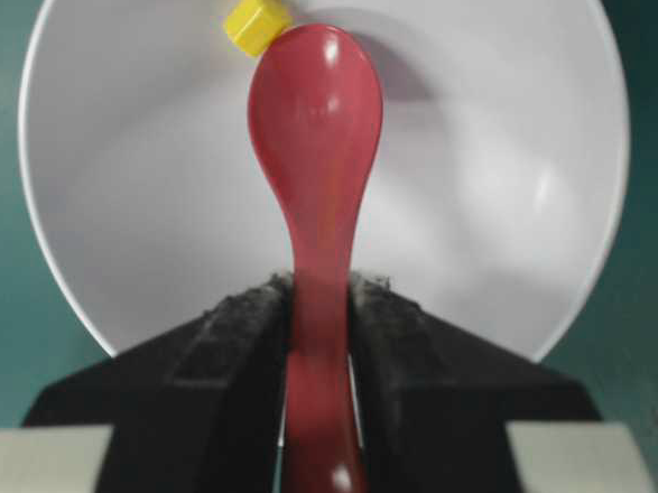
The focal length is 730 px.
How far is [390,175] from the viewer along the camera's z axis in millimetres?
236

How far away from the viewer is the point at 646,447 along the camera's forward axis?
0.804ft

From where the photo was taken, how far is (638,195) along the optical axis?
0.234 meters

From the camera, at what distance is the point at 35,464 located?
0.236 feet

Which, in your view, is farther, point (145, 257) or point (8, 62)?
point (8, 62)

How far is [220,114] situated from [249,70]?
1.7cm

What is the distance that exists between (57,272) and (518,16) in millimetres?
141

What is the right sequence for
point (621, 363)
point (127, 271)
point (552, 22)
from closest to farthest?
1. point (552, 22)
2. point (127, 271)
3. point (621, 363)

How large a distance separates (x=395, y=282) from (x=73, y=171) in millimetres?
102

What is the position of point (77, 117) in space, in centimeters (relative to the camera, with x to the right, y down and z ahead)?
(-7.0, -3.6, 20.4)

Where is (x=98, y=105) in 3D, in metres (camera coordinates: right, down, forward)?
(-0.066, -0.040, 0.208)

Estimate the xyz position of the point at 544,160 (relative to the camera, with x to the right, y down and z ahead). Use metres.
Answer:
(0.059, -0.024, 0.201)

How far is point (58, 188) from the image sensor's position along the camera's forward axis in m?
0.200

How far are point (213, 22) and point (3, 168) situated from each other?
104 mm

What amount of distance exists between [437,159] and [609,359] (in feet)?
0.292

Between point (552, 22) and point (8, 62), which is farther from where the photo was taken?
point (8, 62)

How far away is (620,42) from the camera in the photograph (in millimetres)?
228

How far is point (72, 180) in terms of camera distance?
204mm

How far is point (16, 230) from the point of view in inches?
10.63

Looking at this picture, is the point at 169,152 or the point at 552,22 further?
the point at 169,152

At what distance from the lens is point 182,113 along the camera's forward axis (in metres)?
0.228

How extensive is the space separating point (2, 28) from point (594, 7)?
20.0 cm

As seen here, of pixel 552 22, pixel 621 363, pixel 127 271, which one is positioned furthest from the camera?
pixel 621 363
